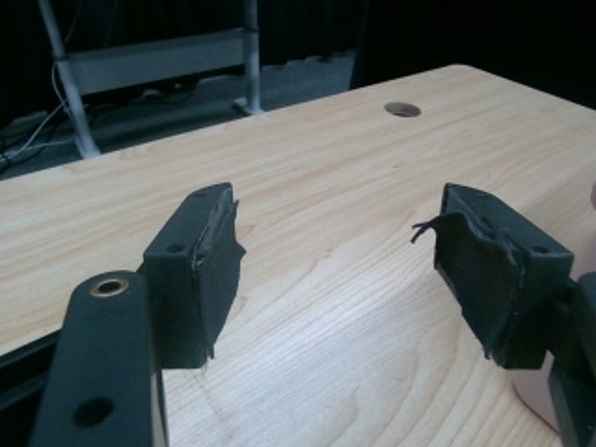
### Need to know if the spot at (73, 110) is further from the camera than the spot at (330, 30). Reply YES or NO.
NO.

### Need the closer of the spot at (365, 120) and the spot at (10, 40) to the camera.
spot at (365, 120)

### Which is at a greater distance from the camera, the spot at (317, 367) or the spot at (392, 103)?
spot at (392, 103)

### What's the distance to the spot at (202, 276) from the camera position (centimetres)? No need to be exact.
8

